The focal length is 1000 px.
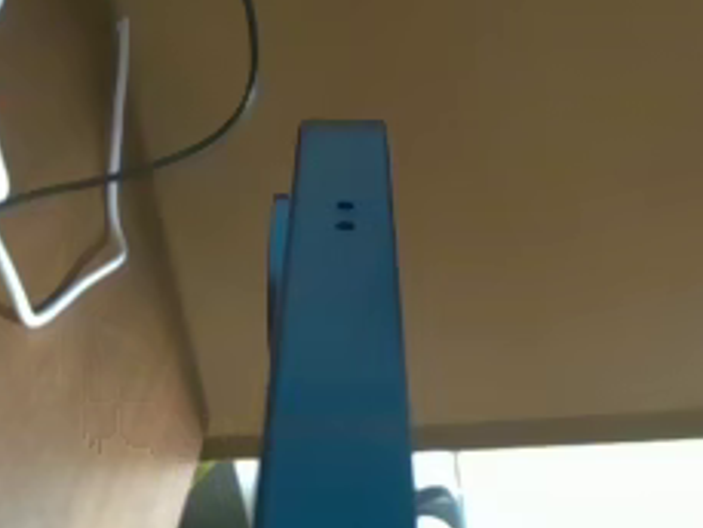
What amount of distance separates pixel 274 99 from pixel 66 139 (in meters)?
0.225

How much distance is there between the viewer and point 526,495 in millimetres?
2908

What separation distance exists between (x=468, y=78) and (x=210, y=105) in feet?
0.775

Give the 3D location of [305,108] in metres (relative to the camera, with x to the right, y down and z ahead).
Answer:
(-0.042, -0.140, 0.919)

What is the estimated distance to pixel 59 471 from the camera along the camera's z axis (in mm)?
670

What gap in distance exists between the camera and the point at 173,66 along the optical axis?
3.017ft

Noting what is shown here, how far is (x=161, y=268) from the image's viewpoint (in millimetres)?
964

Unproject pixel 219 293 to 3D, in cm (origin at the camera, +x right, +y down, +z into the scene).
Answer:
(-13.4, 3.1, 101.0)

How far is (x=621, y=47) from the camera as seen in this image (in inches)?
34.29

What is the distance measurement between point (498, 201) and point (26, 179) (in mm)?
440

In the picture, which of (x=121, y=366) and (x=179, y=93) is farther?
(x=179, y=93)

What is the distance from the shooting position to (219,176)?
957 millimetres

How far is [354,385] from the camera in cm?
9.7

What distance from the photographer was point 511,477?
2885mm

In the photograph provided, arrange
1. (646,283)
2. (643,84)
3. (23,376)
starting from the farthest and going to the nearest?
(646,283)
(643,84)
(23,376)

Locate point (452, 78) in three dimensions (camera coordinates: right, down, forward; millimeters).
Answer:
(89, -163, 894)

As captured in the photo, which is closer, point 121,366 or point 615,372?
point 121,366

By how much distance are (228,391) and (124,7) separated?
0.402 metres

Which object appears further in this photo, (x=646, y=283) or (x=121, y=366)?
(x=646, y=283)

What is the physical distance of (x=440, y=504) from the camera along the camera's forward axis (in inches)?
109.23

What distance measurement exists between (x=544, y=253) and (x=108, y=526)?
0.472 metres

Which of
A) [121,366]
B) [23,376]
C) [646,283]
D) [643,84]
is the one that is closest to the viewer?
[23,376]

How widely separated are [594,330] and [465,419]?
0.165 m
